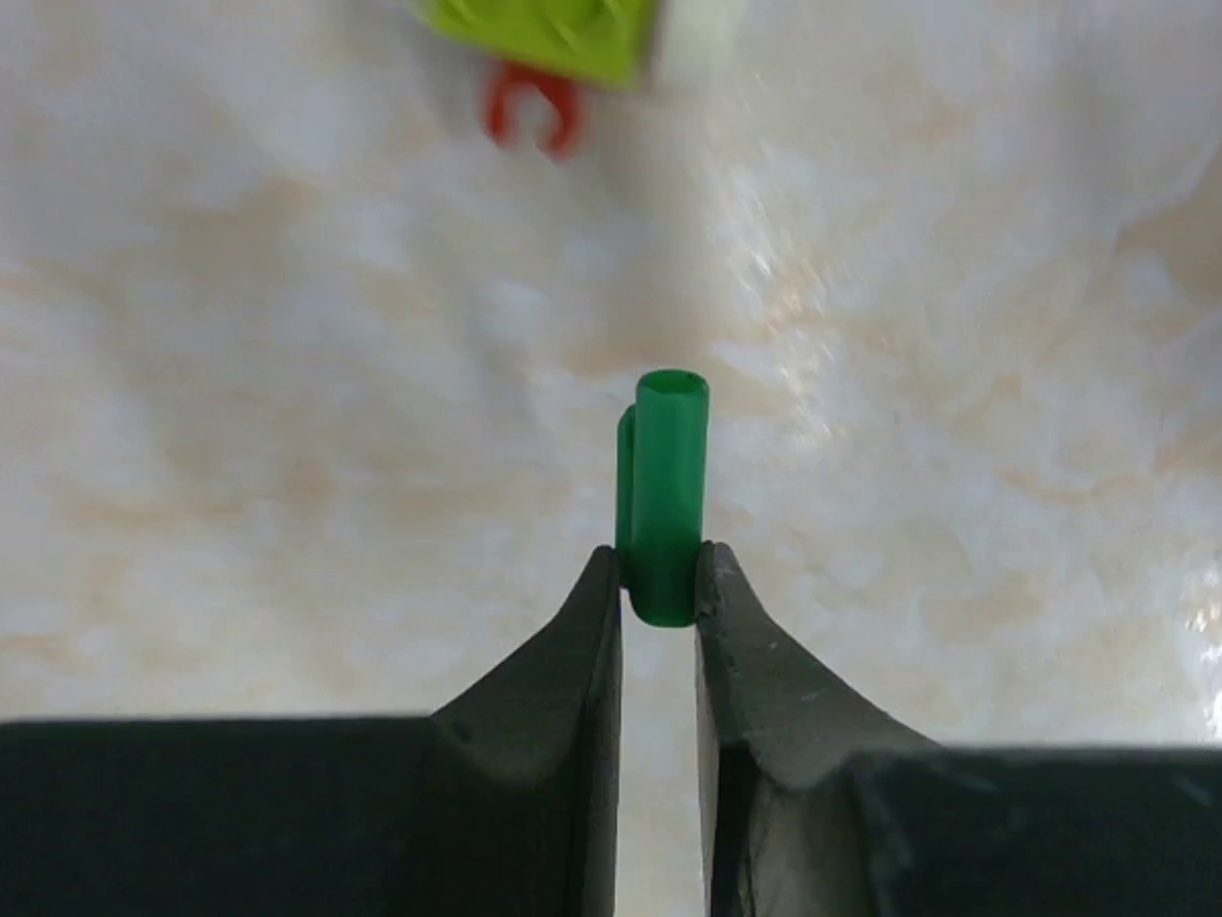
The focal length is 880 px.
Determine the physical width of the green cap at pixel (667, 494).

~1.4 cm

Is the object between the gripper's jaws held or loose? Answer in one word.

Held

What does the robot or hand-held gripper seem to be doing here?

It seems to be holding a small item between its jaws above a mottled surface, either picking it up or moving it.

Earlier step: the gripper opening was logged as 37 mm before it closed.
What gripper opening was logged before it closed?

The logged gripper opening was 37 mm.

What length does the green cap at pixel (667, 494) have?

~4.2 cm

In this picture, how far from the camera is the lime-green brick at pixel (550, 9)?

~12.6 cm

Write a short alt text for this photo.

A dark two-jawed gripper holds a green cylindrical object above a marbled cream and tan surface, with a lime-green and a red item at the top edge.

